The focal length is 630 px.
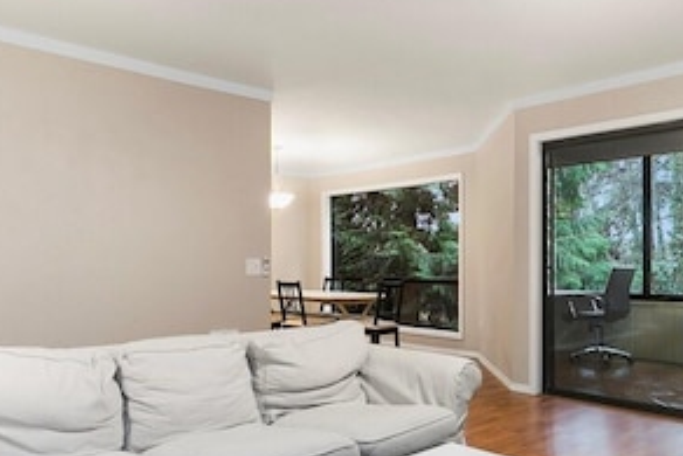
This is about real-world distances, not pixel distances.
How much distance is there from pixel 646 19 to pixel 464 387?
7.58 feet

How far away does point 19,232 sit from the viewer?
378 cm

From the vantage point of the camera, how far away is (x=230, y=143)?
477 cm

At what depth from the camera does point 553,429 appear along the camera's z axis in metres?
3.95

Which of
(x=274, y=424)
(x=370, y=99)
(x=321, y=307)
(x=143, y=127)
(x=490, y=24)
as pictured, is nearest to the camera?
(x=274, y=424)

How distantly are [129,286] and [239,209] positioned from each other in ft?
3.35

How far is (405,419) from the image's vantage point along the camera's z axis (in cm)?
259

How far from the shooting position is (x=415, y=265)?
7962 millimetres

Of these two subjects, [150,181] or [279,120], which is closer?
[150,181]

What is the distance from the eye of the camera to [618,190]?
187 inches

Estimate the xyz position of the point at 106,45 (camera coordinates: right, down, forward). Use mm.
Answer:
(-1452, -1113, 4034)

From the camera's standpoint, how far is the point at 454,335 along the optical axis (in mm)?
7243

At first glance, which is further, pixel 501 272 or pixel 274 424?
pixel 501 272

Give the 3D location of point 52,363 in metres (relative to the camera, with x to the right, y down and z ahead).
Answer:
(-1.04, 0.50, 2.25)

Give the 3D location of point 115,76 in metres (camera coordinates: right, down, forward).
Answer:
(-1.47, -0.97, 4.23)

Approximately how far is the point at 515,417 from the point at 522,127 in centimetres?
241

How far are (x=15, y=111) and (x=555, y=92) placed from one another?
3.82m

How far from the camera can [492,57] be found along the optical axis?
4.22 metres

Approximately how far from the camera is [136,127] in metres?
4.30

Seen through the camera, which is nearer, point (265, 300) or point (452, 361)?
point (452, 361)

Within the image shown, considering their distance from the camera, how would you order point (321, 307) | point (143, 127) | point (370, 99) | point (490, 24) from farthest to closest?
point (321, 307), point (370, 99), point (143, 127), point (490, 24)

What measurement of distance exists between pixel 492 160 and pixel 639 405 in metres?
2.71

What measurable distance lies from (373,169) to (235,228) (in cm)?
379
